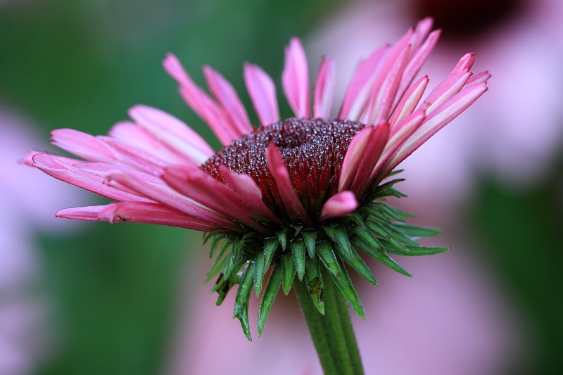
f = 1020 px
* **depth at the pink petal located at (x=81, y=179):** 15.3 centimeters
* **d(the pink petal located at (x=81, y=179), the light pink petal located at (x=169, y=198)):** 1.5 centimeters
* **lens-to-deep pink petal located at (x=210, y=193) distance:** 14.2 centimeters
